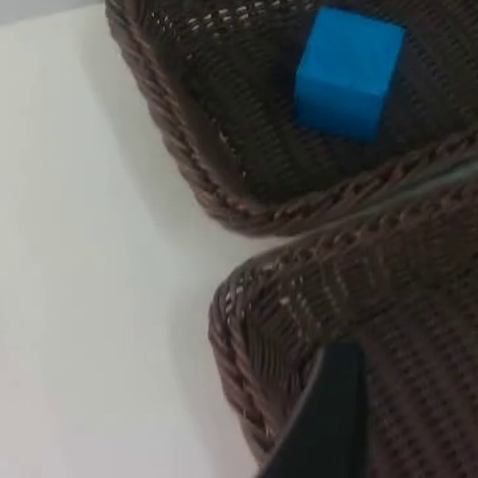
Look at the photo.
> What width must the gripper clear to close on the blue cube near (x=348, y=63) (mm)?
50
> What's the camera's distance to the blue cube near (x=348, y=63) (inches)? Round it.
17
